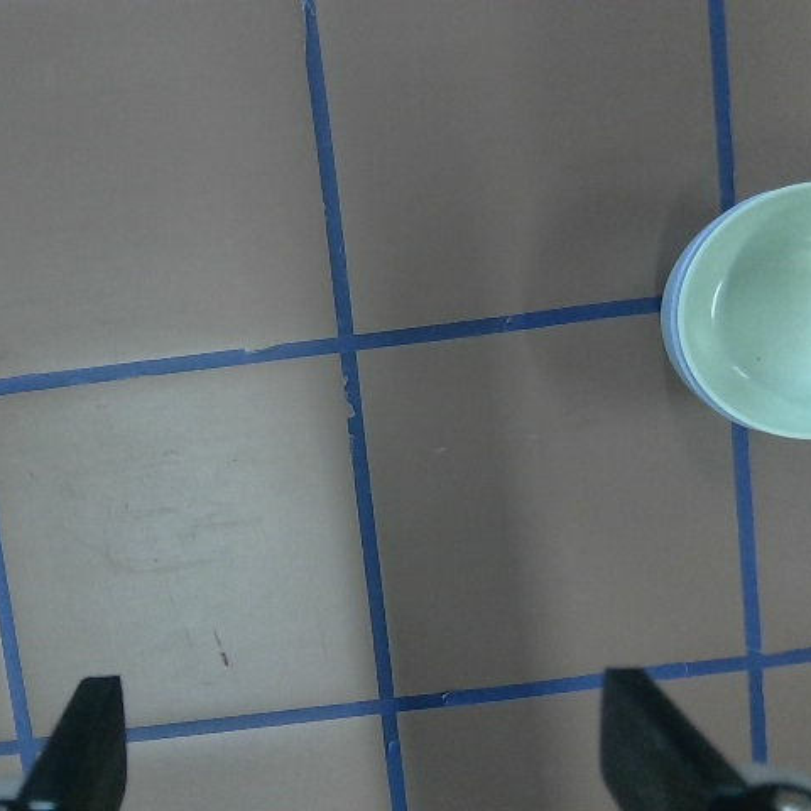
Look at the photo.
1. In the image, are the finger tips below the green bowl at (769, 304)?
Yes.
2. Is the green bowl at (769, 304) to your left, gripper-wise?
No.
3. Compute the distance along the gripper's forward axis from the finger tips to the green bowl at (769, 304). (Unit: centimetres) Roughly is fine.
34 centimetres.
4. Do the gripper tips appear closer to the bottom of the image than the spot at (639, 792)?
No.
